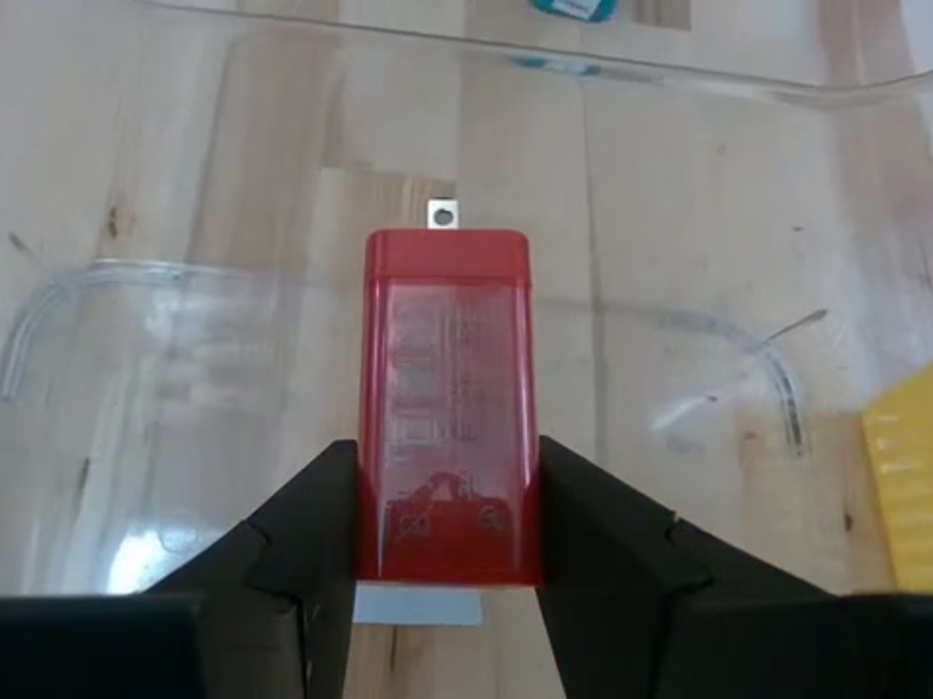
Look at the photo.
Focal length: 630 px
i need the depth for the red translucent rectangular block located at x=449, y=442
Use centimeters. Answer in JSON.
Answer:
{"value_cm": 9.7}
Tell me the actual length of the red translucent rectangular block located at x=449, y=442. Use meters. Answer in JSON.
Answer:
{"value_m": 0.057}
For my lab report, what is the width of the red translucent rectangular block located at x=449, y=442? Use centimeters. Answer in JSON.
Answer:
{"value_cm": 2.7}
